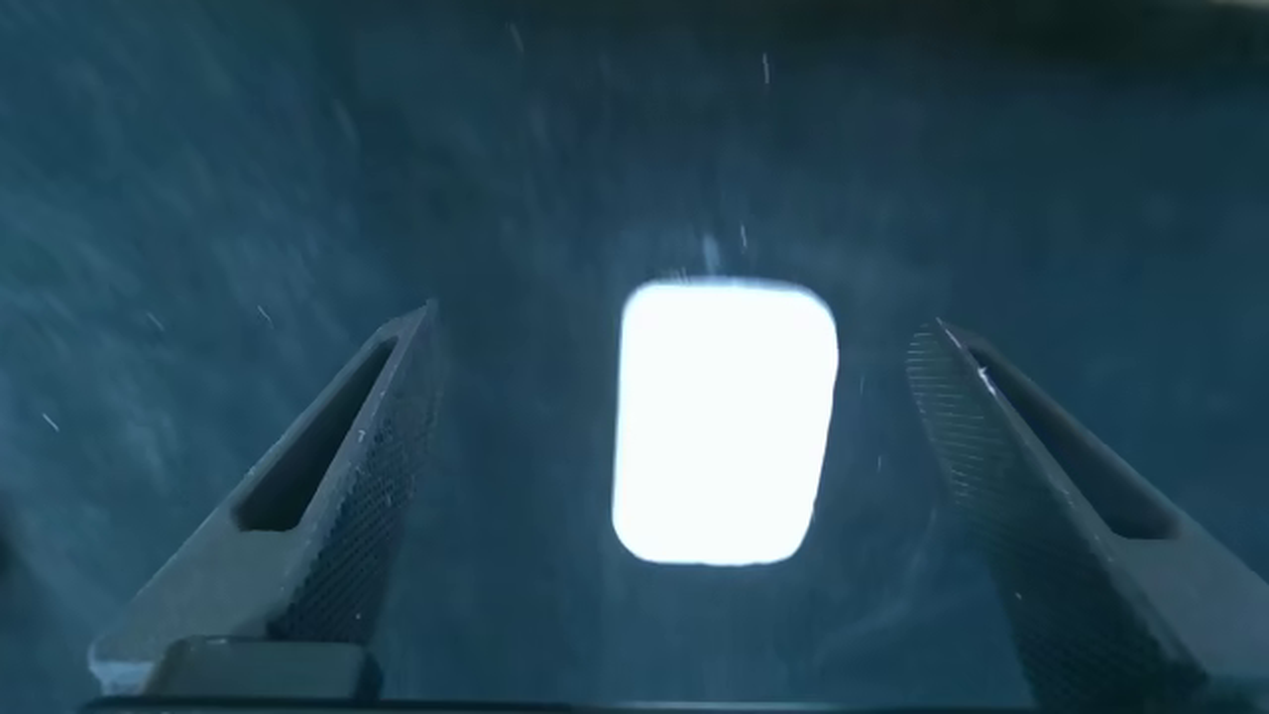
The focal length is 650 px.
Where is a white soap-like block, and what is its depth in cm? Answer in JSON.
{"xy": [728, 340], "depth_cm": 18.7}
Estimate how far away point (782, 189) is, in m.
0.17
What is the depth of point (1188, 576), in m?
0.07
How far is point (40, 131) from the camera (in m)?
0.16
